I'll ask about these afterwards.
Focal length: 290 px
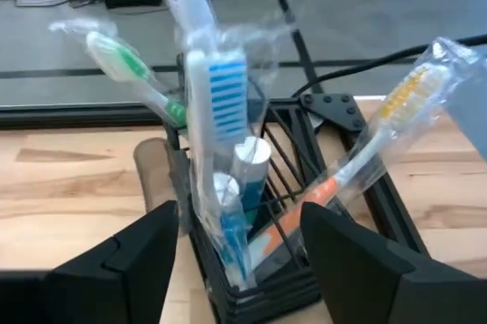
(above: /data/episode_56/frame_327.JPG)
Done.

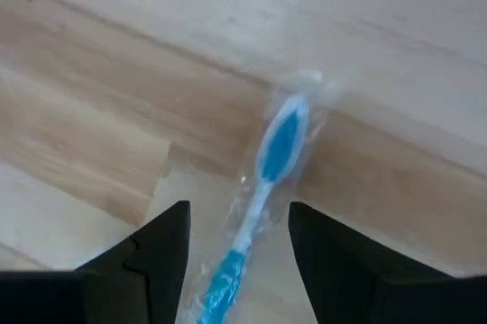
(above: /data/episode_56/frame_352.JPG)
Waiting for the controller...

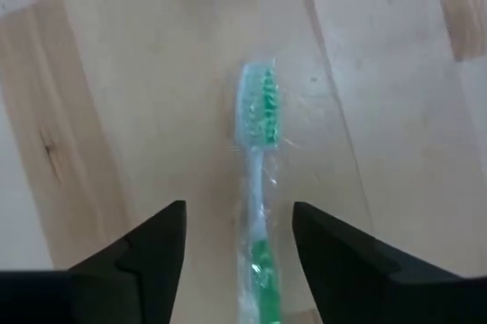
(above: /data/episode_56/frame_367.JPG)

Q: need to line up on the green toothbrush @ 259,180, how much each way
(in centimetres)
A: right: 0.8cm and up: 0.8cm
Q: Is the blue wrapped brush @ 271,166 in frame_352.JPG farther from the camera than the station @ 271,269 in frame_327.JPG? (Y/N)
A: N
